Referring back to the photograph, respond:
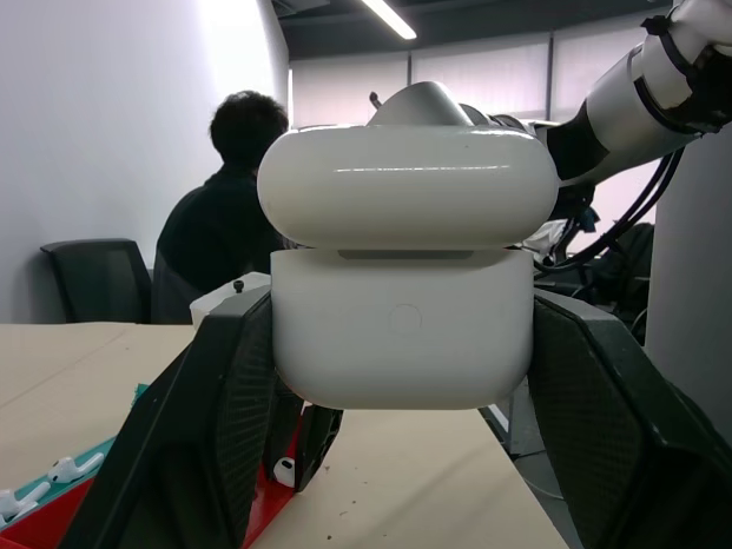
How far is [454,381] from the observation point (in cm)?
8.4

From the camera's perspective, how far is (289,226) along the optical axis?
0.08 meters

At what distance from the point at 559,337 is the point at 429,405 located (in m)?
0.03

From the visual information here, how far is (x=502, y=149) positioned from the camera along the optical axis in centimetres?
7.8

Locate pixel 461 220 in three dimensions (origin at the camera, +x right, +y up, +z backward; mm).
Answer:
(16, 9, -77)

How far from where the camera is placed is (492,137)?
0.08 m

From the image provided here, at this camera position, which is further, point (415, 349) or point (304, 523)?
point (304, 523)

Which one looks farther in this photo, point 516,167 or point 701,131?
point 701,131

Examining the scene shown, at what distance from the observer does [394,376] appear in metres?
0.09

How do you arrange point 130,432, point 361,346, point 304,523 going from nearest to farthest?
1. point 130,432
2. point 361,346
3. point 304,523

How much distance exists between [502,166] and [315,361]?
47 mm

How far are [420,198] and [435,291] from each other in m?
0.02

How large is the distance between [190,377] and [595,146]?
331 mm

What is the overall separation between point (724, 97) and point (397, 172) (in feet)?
0.93

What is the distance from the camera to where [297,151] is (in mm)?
80

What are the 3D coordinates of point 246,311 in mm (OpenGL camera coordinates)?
(-21, -6, -81)

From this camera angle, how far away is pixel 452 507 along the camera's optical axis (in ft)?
0.95

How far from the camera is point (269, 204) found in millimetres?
82

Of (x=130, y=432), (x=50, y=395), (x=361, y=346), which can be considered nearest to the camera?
(x=130, y=432)

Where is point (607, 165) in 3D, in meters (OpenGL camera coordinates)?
(0.171, 0.077, -0.325)

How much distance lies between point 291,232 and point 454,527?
25.4 centimetres

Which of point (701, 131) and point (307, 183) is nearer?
point (307, 183)

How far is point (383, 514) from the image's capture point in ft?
0.92
